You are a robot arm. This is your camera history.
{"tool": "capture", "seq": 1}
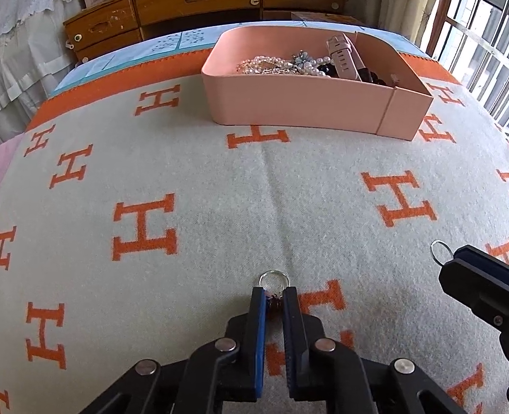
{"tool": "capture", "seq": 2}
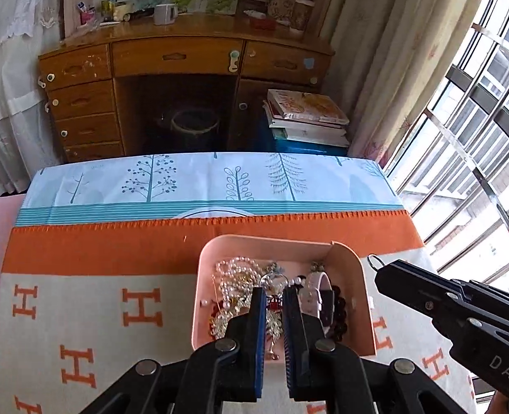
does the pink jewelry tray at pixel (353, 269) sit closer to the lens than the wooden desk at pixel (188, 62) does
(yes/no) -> Yes
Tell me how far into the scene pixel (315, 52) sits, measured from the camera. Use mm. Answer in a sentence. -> It's roughly 822mm from the lens.
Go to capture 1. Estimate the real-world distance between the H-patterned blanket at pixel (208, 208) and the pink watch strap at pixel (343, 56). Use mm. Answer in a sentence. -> The distance is about 159mm.
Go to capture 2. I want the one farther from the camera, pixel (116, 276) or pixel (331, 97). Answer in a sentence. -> Pixel (331, 97), it's more distant.
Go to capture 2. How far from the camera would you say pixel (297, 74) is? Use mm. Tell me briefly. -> About 898mm from the camera.
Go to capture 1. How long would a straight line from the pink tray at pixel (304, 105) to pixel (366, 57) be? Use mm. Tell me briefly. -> Looks like 142mm.
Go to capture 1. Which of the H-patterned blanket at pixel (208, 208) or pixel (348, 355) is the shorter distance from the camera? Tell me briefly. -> Closer: pixel (348, 355)
